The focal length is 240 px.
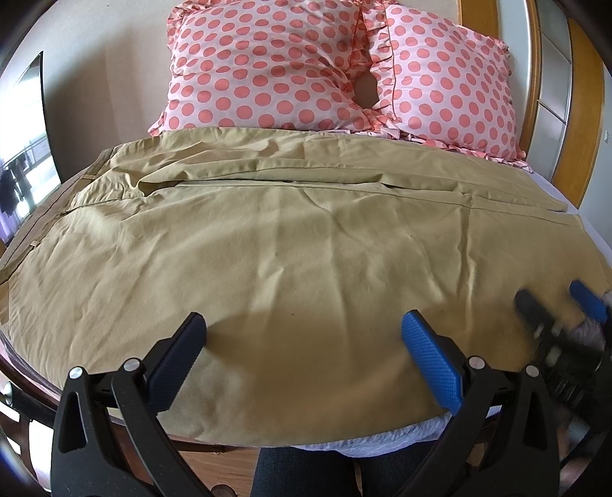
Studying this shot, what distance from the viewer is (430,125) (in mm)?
377

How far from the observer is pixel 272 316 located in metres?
0.12

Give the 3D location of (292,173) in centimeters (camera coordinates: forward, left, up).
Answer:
(22.5, 1.2, 7.5)

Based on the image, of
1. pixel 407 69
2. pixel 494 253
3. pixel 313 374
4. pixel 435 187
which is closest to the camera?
pixel 313 374

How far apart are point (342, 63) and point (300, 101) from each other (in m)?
0.18

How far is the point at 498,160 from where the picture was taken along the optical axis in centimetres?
39.6

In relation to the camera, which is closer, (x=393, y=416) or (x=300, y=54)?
(x=393, y=416)

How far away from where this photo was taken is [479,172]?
277mm

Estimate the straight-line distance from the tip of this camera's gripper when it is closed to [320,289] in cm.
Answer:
1.5

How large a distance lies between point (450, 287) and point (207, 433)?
15.7 centimetres

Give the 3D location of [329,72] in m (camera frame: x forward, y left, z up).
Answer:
(0.402, -0.053, 0.385)

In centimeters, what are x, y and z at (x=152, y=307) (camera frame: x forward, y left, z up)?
(11.9, 9.3, -3.5)

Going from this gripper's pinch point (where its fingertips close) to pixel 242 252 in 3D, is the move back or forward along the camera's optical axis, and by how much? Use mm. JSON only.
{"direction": "forward", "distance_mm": 25}

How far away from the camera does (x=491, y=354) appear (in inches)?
3.49

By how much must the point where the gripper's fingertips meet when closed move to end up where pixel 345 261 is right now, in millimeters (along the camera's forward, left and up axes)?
(18, -26, 27)

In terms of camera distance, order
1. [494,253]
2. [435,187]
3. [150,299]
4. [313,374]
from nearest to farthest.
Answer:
[313,374] < [150,299] < [494,253] < [435,187]

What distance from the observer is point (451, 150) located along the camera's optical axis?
15.35 inches

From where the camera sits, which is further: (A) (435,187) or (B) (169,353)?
(A) (435,187)

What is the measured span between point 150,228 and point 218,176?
8.9 centimetres

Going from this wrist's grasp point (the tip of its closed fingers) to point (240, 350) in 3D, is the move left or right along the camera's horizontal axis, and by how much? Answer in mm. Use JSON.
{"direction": "left", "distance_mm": 31}

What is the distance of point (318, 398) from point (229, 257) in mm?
104

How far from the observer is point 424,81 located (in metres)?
0.34

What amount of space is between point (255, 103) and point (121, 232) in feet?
1.08

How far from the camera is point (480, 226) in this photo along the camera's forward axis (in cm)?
18.1

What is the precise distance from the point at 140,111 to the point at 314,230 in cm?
71.5

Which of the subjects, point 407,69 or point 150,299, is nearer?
point 150,299

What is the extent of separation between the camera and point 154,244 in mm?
162
